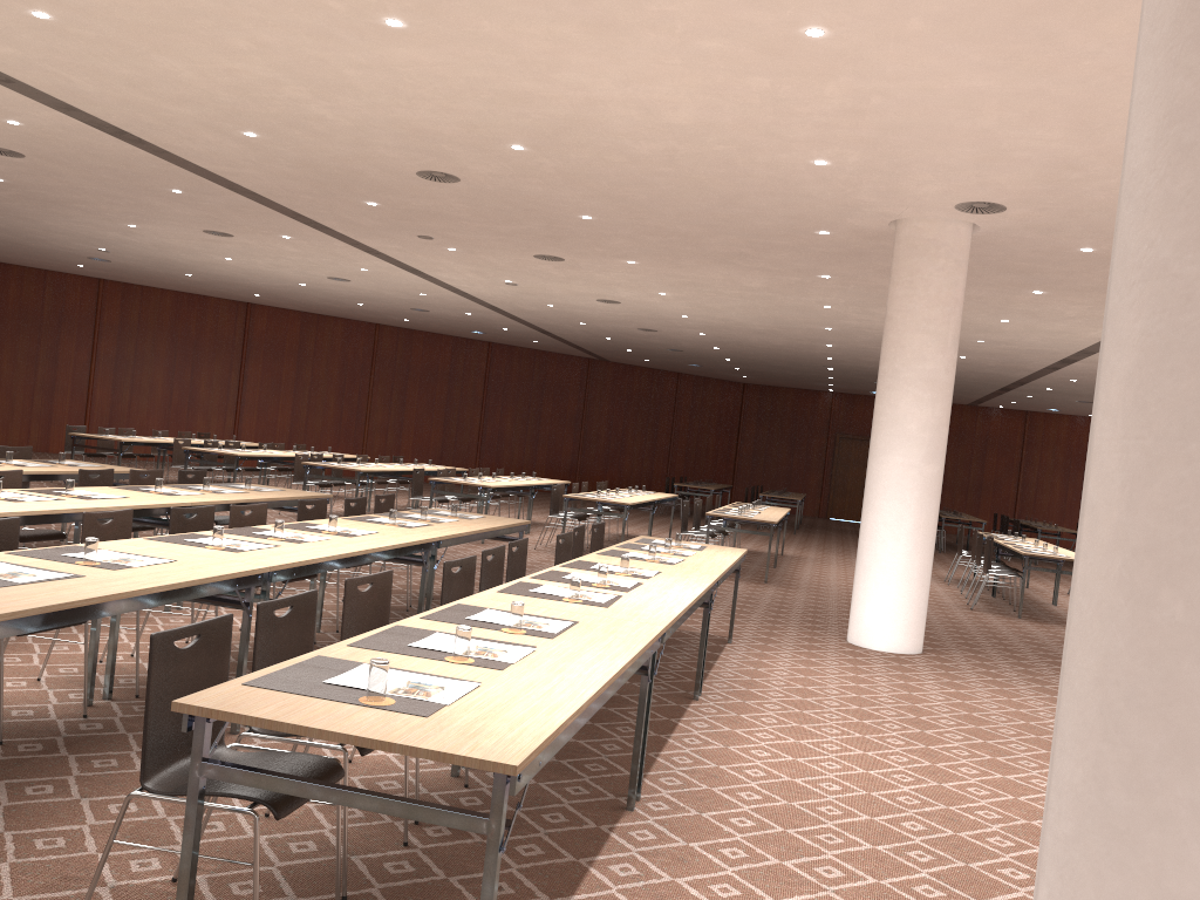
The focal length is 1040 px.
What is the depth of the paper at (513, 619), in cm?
442.8
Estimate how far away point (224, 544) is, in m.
5.796
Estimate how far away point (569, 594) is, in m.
5.371
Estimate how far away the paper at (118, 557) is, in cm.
487.5
